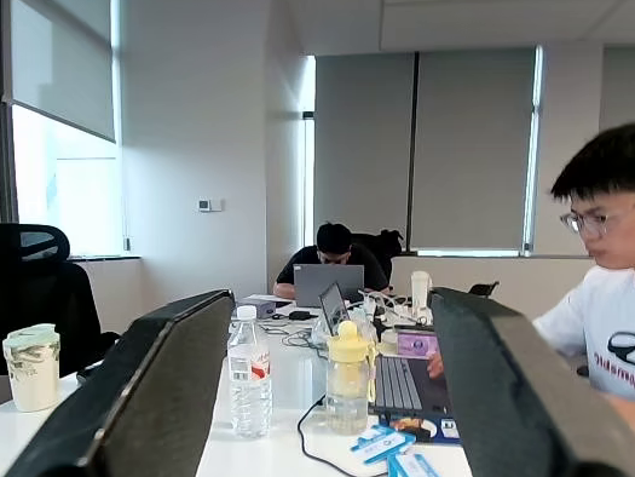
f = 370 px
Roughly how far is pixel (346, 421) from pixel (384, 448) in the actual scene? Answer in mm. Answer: Around 73 mm
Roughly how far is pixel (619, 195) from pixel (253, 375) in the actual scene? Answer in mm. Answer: Around 672 mm
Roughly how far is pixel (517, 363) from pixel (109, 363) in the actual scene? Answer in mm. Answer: Around 71 mm
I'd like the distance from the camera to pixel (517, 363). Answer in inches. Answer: Around 2.3 in
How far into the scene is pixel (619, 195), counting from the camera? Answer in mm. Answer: Around 596 mm
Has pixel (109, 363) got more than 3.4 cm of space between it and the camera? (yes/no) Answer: Yes
